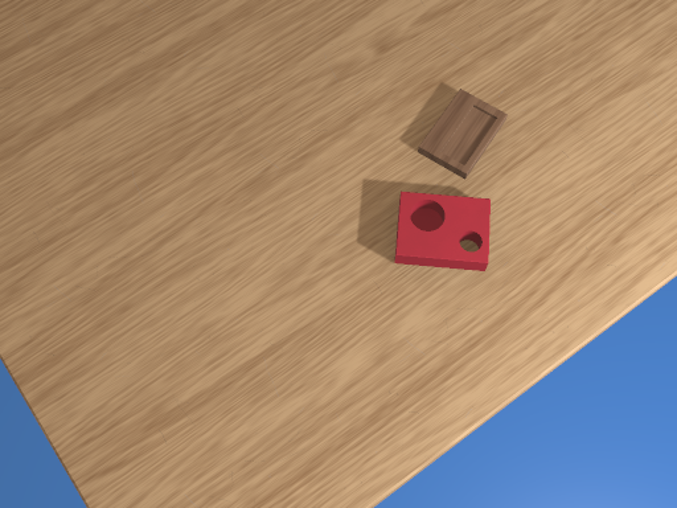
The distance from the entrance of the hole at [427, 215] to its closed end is 15 mm.
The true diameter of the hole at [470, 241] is 17 mm.
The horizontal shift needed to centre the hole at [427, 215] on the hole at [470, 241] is 39 mm.
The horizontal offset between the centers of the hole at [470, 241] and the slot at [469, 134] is 98 mm.
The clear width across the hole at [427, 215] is 27 mm.
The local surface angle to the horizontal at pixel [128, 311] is 0 degrees.
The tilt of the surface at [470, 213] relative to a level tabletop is 0 degrees.
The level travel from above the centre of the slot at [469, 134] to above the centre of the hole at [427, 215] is 85 mm.
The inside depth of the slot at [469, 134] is 3 mm.
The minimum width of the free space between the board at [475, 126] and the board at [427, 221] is 24 mm.
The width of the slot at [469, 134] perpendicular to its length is 23 mm.
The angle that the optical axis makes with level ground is 68 degrees.
